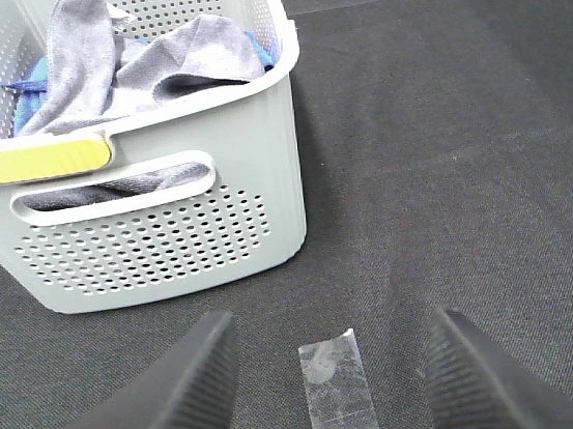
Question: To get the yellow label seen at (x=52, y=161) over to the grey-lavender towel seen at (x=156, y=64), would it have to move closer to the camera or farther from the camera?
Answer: Farther.

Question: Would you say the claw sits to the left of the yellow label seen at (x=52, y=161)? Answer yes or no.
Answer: No.

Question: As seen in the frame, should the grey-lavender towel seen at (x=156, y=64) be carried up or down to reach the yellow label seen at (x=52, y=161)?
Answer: Down.

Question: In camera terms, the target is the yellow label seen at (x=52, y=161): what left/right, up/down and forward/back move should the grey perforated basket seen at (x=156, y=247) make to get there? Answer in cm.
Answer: Left by 2.6 centimeters, up by 5.2 centimeters, back by 8.8 centimeters.

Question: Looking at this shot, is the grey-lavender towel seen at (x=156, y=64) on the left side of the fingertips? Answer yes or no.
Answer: Yes.

